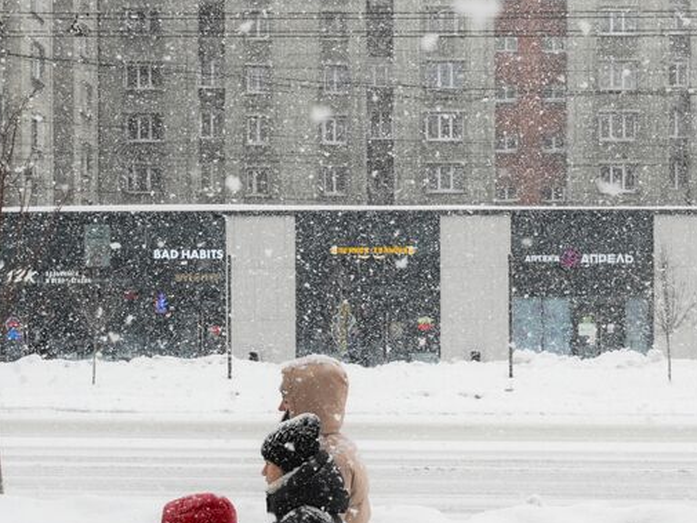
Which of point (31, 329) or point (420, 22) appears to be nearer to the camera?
point (31, 329)

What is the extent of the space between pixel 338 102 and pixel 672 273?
1380 cm

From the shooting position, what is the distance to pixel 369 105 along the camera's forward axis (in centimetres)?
4377

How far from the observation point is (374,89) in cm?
4371

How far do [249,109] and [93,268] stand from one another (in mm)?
10850

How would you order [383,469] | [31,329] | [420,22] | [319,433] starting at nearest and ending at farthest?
[319,433] < [383,469] < [31,329] < [420,22]

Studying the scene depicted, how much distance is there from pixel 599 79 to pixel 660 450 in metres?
28.8

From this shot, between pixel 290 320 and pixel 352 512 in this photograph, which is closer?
pixel 352 512

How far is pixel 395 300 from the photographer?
124 feet

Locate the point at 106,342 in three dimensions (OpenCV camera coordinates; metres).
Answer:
(-7.51, 2.53, 36.58)

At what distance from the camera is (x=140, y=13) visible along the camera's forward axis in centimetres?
4597

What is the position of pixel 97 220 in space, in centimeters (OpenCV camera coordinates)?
(-776, -128, 3634)

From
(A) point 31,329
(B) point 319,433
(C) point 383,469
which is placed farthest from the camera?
(A) point 31,329

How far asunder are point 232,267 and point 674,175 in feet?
56.5

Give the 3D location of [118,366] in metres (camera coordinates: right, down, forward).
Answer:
(-5.98, 2.72, 30.54)

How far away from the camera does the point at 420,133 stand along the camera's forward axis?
143 ft

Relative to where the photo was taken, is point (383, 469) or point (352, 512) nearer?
point (352, 512)

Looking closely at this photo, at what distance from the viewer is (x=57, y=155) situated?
138ft

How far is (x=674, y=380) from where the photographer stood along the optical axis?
1122 inches

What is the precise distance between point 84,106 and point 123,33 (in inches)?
126

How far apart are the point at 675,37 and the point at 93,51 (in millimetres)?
21929

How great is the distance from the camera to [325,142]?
4405 cm

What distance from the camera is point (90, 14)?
45.2 meters
